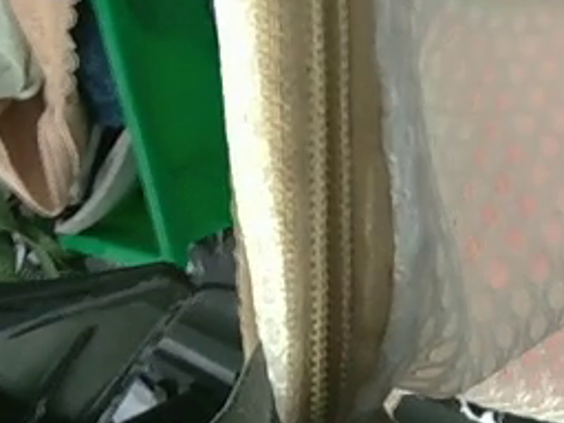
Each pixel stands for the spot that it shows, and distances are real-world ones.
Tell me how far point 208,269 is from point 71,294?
0.784 ft

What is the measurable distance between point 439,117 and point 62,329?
0.696ft

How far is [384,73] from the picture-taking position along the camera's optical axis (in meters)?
0.097

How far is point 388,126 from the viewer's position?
9.6cm

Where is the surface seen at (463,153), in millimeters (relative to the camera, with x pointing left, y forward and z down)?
(-24, 114, -8)

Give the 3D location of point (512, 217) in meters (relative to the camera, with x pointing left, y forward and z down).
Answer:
(-0.031, 0.115, 0.001)

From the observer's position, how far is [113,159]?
0.489 m

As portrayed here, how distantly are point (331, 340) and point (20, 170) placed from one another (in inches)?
16.63

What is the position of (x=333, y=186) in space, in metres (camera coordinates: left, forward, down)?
(-0.006, 0.093, -0.003)

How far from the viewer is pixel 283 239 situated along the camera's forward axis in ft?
0.306

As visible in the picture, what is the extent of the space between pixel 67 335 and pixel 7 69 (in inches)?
9.73

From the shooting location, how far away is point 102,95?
47.8cm

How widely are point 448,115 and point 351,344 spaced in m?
0.036

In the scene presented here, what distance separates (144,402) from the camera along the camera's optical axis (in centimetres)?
65.2

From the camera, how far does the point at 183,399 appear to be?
574 mm

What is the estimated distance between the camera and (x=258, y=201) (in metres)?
0.095

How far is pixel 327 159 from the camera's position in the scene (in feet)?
0.303
